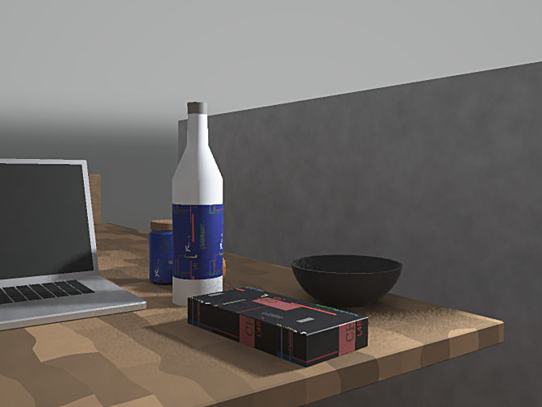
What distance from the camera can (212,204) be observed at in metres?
0.805

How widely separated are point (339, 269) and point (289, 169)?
2.395 ft

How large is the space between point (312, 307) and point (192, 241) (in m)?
0.226

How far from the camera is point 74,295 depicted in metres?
0.827

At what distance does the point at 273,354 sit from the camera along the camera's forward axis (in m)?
0.590

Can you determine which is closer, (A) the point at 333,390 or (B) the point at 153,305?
(A) the point at 333,390

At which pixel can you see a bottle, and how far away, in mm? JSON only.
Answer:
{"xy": [197, 214], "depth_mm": 796}

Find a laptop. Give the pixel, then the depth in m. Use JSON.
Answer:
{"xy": [14, 247], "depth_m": 0.922}

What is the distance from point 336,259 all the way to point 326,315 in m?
0.293

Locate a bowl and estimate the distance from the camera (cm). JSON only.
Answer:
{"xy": [346, 283], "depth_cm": 75.2}

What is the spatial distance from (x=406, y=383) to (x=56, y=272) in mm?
803

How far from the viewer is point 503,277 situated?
1.035 metres

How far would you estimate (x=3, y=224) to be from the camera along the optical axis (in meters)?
0.924

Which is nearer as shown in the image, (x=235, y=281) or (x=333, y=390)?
(x=333, y=390)

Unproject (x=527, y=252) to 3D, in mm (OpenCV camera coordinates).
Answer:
(477, 91, 992)

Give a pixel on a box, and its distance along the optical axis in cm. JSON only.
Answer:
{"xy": [279, 325], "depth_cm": 58.6}

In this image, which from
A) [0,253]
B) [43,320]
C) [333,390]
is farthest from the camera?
[0,253]

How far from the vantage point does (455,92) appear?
111.4 centimetres

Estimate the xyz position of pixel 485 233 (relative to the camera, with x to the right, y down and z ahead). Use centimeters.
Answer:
(42.7, 6.0, 106.4)

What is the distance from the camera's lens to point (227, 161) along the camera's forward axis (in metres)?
1.900

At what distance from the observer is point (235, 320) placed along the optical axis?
2.096ft
